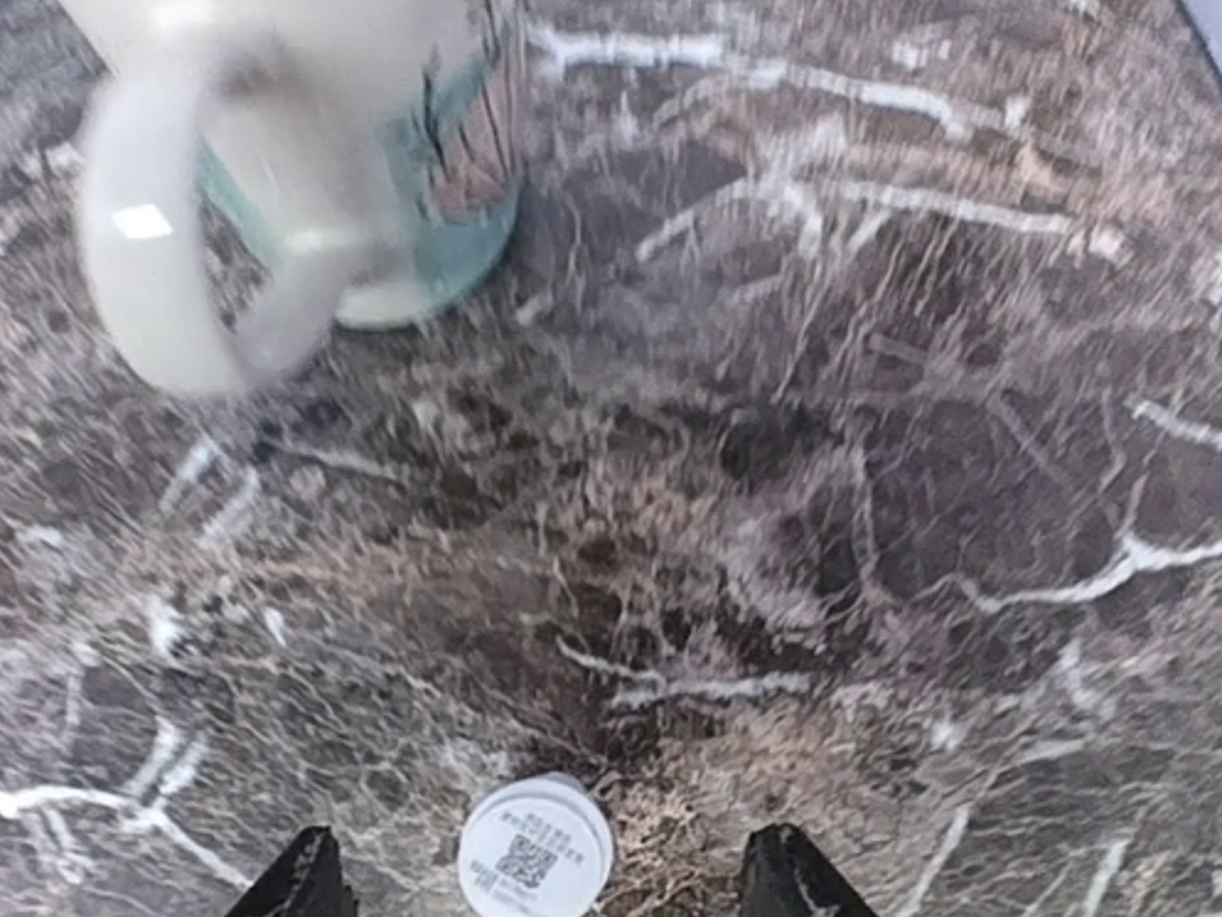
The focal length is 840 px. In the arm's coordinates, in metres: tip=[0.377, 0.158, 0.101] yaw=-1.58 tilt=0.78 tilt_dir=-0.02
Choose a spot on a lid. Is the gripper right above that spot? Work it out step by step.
Lid: pixel (537, 851)
Where the gripper would land: (547, 827)
Offset right in the picture ≈ -0.002 m
Offset up in the picture ≈ -0.004 m
Picture right, in the arm's axes = (cos(yaw), sin(yaw)) = (cos(-1.58), sin(-1.58)) = (-0.009, -1.000)
Picture up, in the arm's axes = (-sin(yaw), cos(yaw)) = (1.000, -0.009)
Move = offset right × picture right + offset up × picture up = -0.002 × (-0.009, -1.000) + (-0.004) × (1.000, -0.009) = (-0.004, 0.002) m
New position = tip + move = (0.377, 0.158) + (-0.004, 0.002) = (0.373, 0.160) m
Length of the move = √((-0.004)² + 0.002²) = 0.004 m
Lined up (within 0.02 m)? 0.004 < 0.02, so yes
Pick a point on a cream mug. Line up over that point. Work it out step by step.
Cream mug: pixel (303, 15)
Where the gripper would land: (547, 827)
Offset right in the picture ≈ -0.034 m
Offset up in the picture ≈ 0.111 m
Picture right, in the arm's axes = (cos(yaw), sin(yaw)) = (cos(-1.58), sin(-1.58)) = (-0.009, -1.000)
Picture up, in the arm's axes = (-sin(yaw), cos(yaw)) = (1.000, -0.009)
Move = offset right × picture right + offset up × picture up = -0.034 × (-0.009, -1.000) + 0.111 × (1.000, -0.009) = (0.111, 0.033) m
New position = tip + move = (0.377, 0.158) + (0.111, 0.033) = (0.488, 0.191) m
Length of the move = √(0.111² + 0.033²) = 0.116 m
Lined up before the move (within 0.02 m)? 0.116 ≥ 0.02, so no
